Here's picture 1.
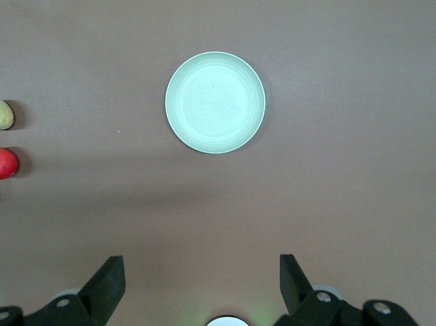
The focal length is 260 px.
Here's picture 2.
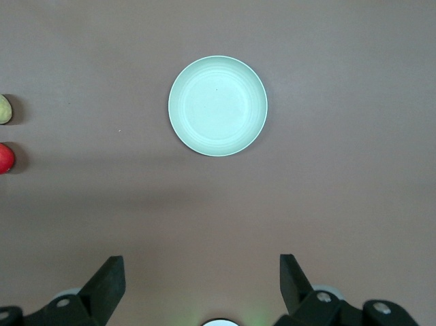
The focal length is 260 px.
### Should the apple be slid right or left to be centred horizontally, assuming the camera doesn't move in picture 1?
right

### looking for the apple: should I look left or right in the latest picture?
left

